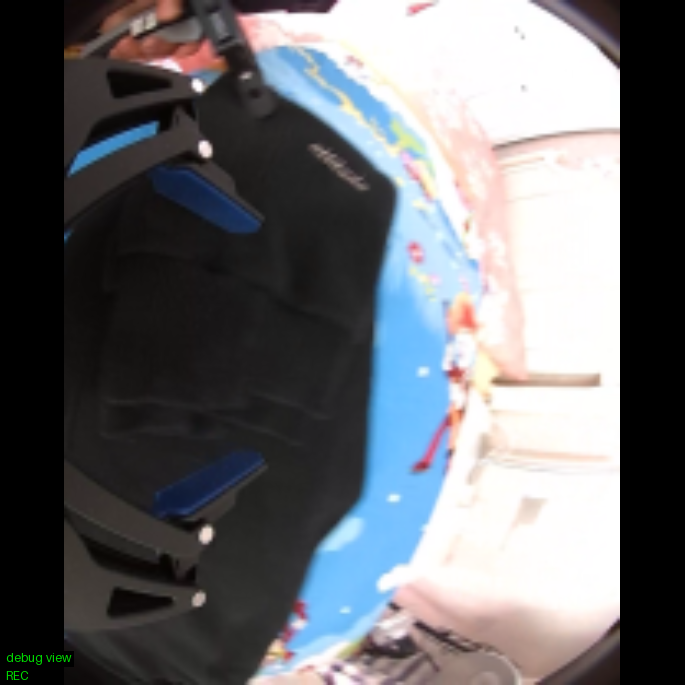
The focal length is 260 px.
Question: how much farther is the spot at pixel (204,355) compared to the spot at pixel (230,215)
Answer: Seen from the camera, the spot at pixel (204,355) lies further off than the spot at pixel (230,215) by about 5 cm.

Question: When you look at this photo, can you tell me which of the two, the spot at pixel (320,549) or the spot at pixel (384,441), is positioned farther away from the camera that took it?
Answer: When the spot at pixel (320,549) and the spot at pixel (384,441) are compared by camera distance, the farther is the spot at pixel (384,441).

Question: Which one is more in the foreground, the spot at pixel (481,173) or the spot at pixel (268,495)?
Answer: Of the two, the spot at pixel (481,173) and the spot at pixel (268,495), the one nearest the camera is the spot at pixel (268,495).

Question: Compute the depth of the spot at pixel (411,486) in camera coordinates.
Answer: The camera depth at the spot at pixel (411,486) is 32 cm.

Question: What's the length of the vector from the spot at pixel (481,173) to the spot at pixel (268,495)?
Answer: Going straight from the spot at pixel (481,173) to the spot at pixel (268,495) covers 117 cm.

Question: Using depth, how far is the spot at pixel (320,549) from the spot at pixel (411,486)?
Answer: The vector from the spot at pixel (320,549) to the spot at pixel (411,486) has a length of 16 cm.

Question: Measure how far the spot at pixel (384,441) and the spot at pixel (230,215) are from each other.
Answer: The straight-line distance between the spot at pixel (384,441) and the spot at pixel (230,215) is 26 cm.

